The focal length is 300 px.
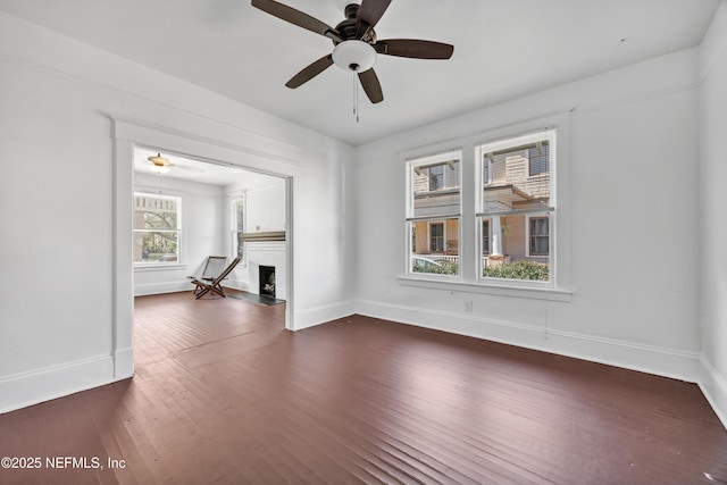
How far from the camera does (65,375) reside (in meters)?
2.37

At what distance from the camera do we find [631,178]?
281cm

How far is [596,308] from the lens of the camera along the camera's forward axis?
298 centimetres

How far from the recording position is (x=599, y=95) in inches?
117

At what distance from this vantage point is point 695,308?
2.56 m

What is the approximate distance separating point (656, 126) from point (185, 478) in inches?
171

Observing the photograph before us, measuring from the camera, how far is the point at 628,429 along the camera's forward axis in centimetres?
192

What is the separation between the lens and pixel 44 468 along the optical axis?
1.60m

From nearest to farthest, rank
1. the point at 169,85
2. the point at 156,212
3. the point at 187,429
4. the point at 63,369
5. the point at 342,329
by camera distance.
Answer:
the point at 187,429, the point at 63,369, the point at 169,85, the point at 342,329, the point at 156,212

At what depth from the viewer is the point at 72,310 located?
7.97 feet

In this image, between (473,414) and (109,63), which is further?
(109,63)

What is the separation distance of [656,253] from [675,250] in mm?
126

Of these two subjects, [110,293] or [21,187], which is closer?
[21,187]

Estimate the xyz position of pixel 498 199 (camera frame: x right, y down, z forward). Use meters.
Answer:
(1.63, -0.52, 3.63)

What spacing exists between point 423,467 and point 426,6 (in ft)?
9.46

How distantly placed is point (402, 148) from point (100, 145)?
3460mm

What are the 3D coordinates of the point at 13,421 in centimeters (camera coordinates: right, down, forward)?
(-235, 120, 202)

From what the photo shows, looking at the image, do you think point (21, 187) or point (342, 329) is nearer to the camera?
point (21, 187)

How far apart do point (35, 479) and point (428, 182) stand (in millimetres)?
4308

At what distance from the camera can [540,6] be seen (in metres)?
2.09

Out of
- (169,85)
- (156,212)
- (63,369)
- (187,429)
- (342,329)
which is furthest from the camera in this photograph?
(156,212)

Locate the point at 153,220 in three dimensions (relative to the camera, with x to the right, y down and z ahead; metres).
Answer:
(-4.91, -0.51, 7.05)

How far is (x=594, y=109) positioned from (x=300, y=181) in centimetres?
344
